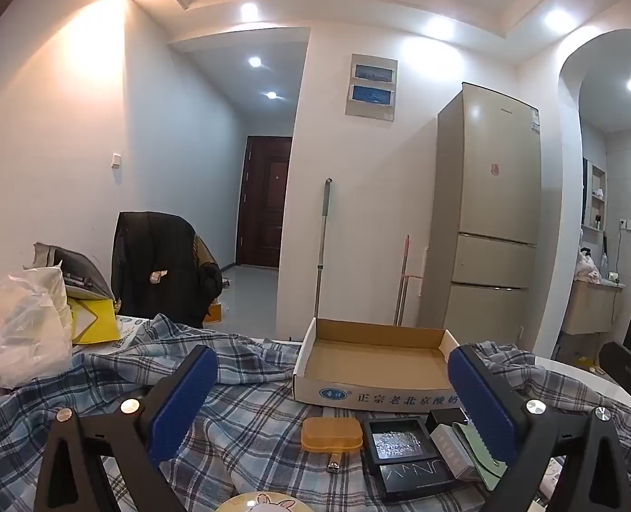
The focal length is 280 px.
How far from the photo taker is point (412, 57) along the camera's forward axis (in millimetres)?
1530

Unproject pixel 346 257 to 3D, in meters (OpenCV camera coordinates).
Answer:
(0.193, 0.008, 1.742)

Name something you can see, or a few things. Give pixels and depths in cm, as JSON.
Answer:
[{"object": "empty box", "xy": [374, 359], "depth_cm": 41.1}, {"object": "plaid cloth", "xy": [252, 418], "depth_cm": 26.7}]

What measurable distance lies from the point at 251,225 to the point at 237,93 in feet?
6.862

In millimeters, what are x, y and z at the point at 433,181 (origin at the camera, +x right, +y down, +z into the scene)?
(755, -491, 1644)

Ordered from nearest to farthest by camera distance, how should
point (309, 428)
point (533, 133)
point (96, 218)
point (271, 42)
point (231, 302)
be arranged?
point (309, 428)
point (533, 133)
point (96, 218)
point (271, 42)
point (231, 302)

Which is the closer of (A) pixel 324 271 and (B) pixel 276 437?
(B) pixel 276 437

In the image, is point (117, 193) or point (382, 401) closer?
point (382, 401)

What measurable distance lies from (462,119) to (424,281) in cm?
102.2

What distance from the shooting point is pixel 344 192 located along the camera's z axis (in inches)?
67.11

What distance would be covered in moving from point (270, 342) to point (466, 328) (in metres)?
1.214

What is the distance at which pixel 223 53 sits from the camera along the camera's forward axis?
202.6 centimetres

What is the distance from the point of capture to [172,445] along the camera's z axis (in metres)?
0.061

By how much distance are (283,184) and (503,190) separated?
11.616ft

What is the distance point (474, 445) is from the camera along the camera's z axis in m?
0.182

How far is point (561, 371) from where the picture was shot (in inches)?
13.80

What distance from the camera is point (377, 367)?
0.389 m

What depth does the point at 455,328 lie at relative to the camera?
1274 millimetres
